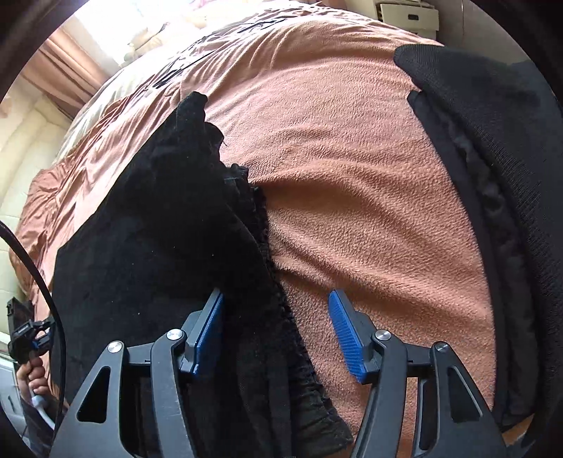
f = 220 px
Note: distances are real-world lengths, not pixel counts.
**I'm wondering how far the point at [404, 327] is from the point at [406, 313].**
0.9 cm

**How far apart, point to point, are the point at [312, 345] and the point at [368, 233]?
1) 2.5 cm
2) 5.5 cm
3) 3.7 cm
4) 8.1 cm**
4

**What's the distance to the point at [192, 376] from the camera position?
1) 5.7 cm
2) 2.8 cm
3) 0.7 cm
4) 1.4 cm**
1

**is the camera less than 30 cm away from the point at [312, 345]
1) No
2) Yes**
2

